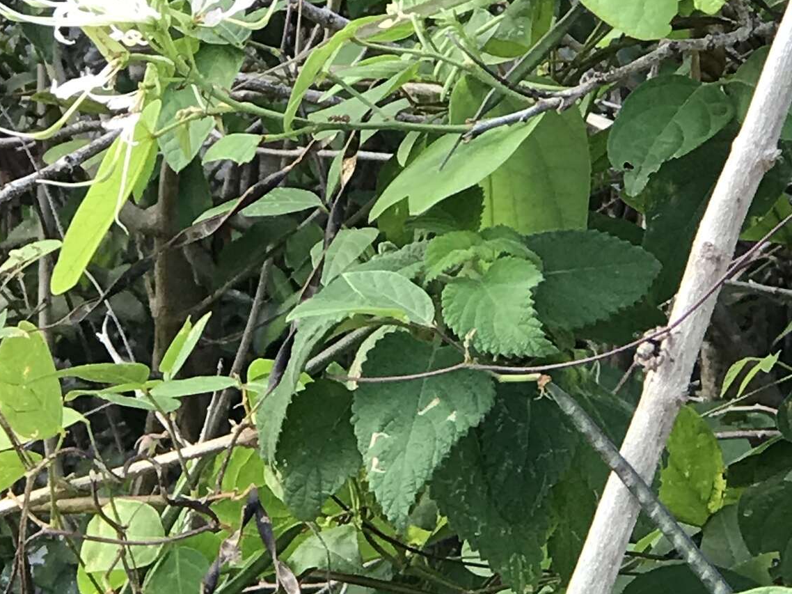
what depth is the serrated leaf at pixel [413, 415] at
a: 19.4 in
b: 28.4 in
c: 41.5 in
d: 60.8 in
b
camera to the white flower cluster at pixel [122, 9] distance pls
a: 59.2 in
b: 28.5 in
b
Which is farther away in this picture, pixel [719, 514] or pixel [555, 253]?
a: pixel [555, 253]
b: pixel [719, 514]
b
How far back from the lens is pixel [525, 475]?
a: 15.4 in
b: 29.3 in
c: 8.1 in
b
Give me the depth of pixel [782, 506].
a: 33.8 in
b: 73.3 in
a
